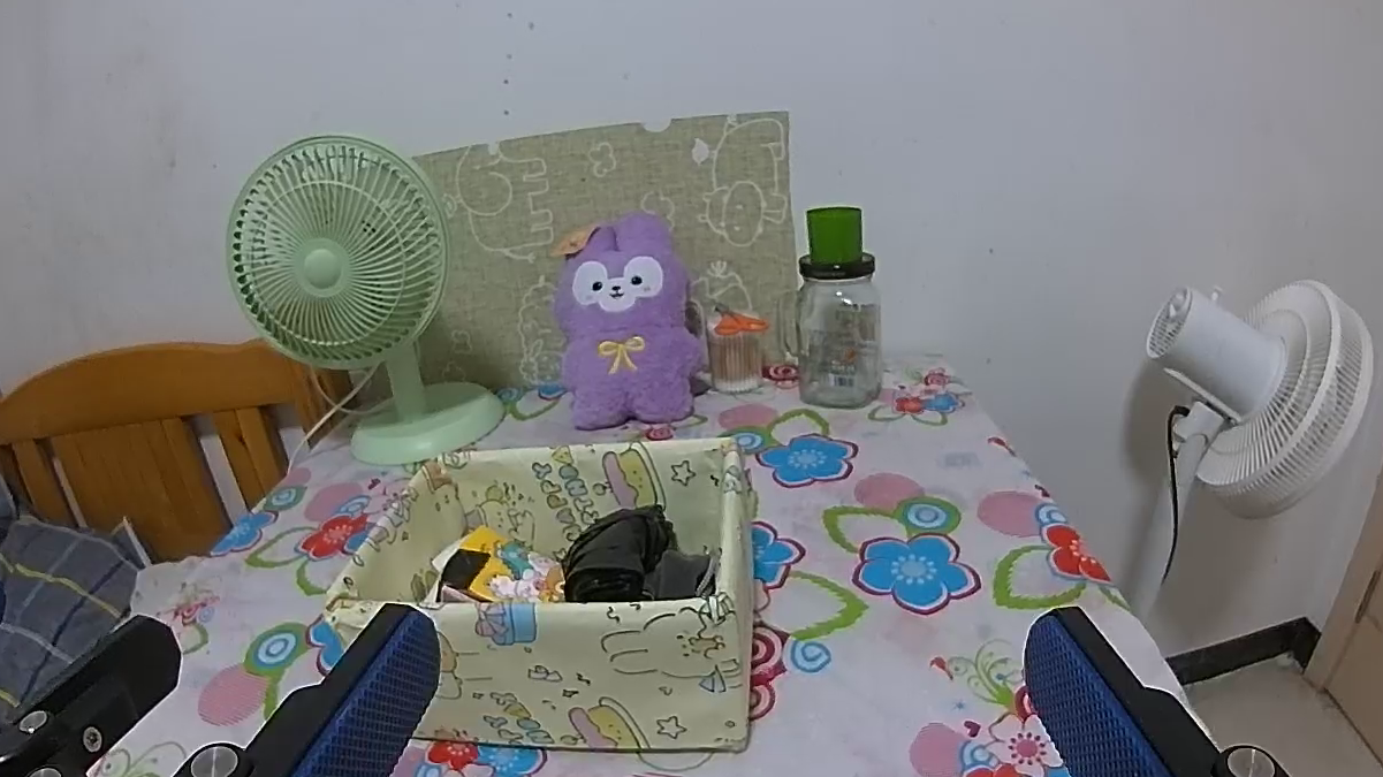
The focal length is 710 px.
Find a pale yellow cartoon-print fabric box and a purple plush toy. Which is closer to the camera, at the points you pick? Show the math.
Pale yellow cartoon-print fabric box: at (527, 673), depth ≈ 29.0 cm
Purple plush toy: at (630, 356), depth ≈ 65.6 cm
Compare the depths: 29.0 < 65.6
Answer: pale yellow cartoon-print fabric box
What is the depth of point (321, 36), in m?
0.631
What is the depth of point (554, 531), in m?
0.426
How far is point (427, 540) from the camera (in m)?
0.385
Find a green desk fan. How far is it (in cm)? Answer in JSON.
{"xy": [335, 246], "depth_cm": 51.4}
